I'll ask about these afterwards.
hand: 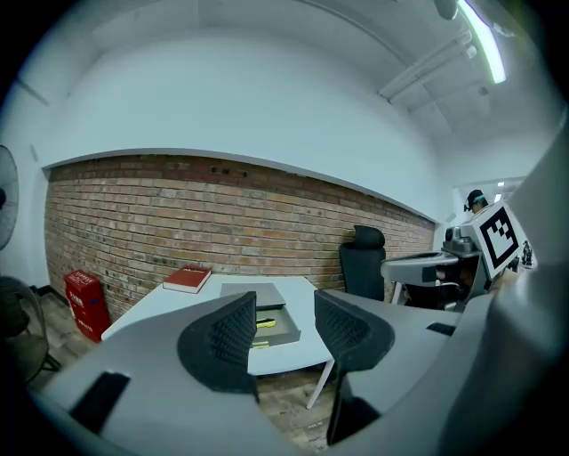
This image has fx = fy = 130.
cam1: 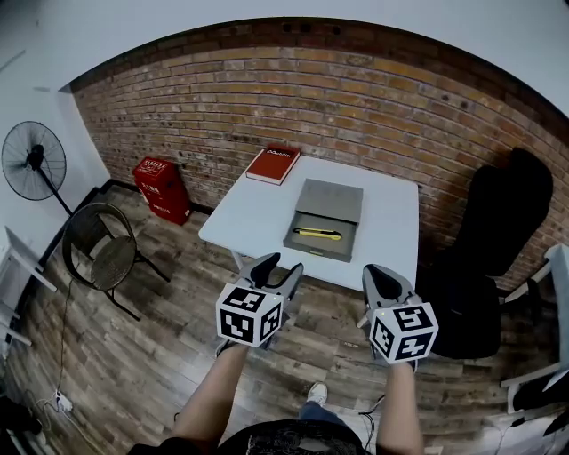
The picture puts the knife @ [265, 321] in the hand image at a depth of 14.6 inches.
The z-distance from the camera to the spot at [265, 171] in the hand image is 30.8 inches.
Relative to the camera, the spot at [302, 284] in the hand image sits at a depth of 28.8 inches.
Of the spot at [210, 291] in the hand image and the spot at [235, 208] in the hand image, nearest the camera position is the spot at [210, 291] in the hand image.
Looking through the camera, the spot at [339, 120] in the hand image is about 30.7 inches away.
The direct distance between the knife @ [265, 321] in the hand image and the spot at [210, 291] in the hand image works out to 12.0 inches.
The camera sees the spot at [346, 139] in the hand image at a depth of 31.3 inches.
